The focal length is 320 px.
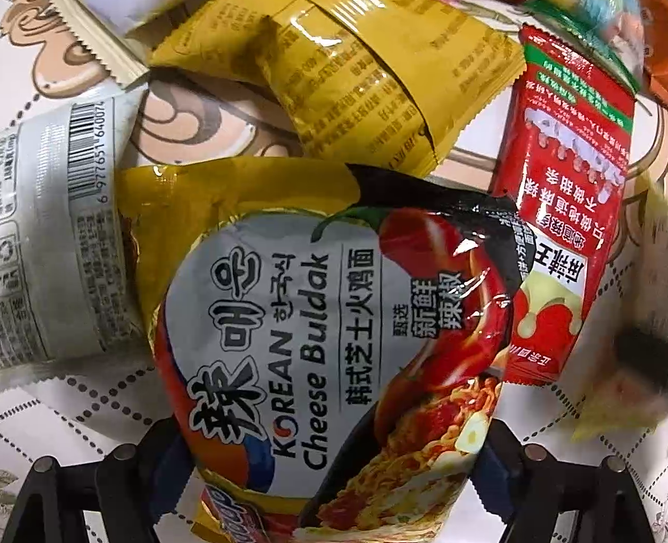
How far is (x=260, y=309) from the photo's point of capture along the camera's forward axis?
6.6 centimetres

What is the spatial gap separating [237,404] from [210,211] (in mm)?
45

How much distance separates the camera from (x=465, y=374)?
6.3 cm

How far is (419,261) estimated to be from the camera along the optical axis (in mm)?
64

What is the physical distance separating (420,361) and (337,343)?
0.018 m

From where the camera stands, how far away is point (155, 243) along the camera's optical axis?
0.232 feet

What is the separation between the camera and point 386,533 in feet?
0.244

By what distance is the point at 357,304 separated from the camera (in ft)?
0.211

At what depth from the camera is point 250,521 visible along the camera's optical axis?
7.2cm

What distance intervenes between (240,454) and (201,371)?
0.076 ft

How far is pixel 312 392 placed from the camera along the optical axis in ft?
0.214

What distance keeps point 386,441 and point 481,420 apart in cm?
2.5

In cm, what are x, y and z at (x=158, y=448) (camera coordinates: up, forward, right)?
(-4.6, 6.6, -4.6)

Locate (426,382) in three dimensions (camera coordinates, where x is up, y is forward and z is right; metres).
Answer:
(-0.023, 0.063, 0.020)

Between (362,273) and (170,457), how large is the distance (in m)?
0.068

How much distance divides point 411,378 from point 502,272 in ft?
0.102

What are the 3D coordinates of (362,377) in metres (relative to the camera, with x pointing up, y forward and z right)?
(-0.022, 0.064, 0.006)

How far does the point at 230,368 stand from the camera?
6.6 cm
